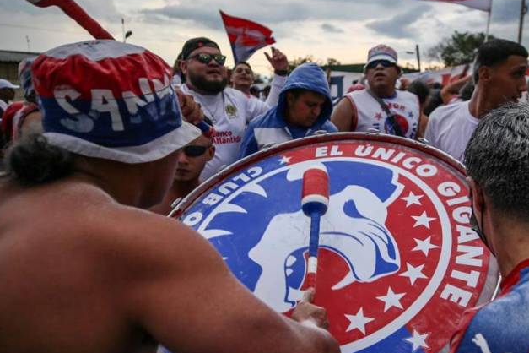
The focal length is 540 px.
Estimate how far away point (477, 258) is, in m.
1.09
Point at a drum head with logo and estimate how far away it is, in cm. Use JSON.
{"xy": [360, 259], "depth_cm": 112.2}
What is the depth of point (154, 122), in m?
0.88
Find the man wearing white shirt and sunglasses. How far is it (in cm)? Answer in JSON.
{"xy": [224, 97], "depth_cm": 243.3}
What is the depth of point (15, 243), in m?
0.72
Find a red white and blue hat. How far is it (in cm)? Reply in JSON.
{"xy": [109, 102], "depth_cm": 83.2}
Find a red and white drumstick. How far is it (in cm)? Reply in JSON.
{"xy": [315, 214], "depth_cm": 116.9}
